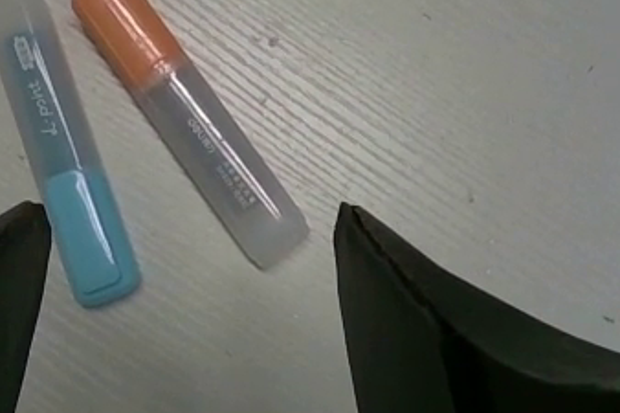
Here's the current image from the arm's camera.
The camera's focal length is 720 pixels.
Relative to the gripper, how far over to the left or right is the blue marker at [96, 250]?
left by 36 millimeters
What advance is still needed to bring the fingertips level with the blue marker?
about 43 millimeters
